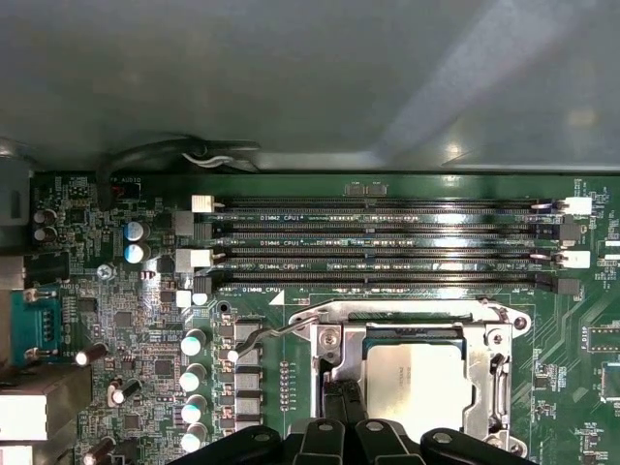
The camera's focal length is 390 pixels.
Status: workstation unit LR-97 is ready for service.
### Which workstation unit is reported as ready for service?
LR-97

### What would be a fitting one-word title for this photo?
Hardware

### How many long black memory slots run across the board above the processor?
Four

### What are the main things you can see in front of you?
Circuit board, processor, memory slots, capacitors, black cable, grey metal panel

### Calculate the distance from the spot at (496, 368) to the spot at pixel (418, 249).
5.9 cm.

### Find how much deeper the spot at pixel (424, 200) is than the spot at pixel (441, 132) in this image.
5.7 cm.

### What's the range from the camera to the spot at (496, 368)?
15.8 cm.

